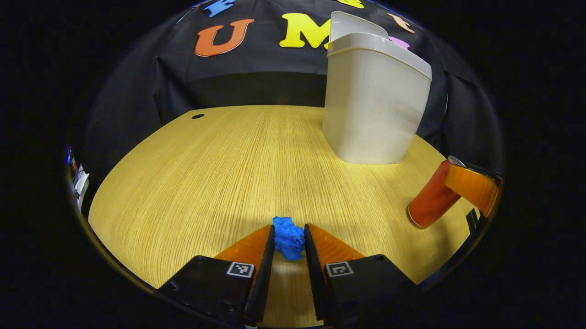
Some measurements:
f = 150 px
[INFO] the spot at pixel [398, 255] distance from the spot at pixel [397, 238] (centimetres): 2.7
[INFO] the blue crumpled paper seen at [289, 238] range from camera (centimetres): 13.1
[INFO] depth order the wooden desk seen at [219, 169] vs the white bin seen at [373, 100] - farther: wooden desk
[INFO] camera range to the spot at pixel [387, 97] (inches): 6.3
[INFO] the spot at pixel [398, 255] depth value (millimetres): 107
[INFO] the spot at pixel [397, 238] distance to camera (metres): 0.127
